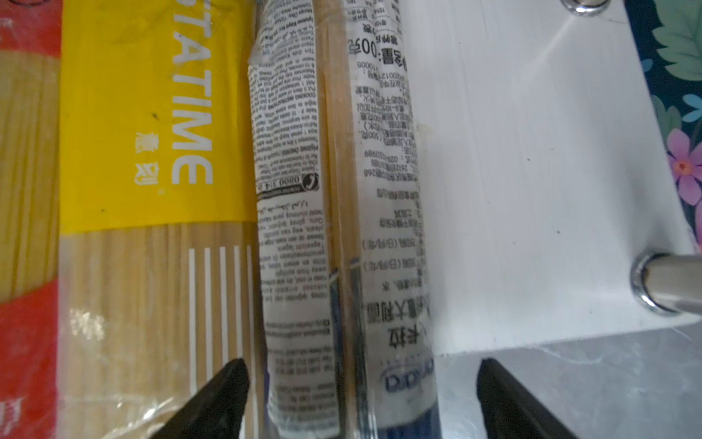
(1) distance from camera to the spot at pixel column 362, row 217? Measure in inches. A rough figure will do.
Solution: 4 in
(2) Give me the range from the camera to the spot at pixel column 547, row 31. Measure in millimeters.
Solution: 156 mm
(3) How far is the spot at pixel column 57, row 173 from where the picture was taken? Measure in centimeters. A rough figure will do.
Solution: 12 cm
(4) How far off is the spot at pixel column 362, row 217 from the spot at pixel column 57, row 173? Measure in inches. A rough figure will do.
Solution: 5 in
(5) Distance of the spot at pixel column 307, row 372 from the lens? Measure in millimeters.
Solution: 102 mm
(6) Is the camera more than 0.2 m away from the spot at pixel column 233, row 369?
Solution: No
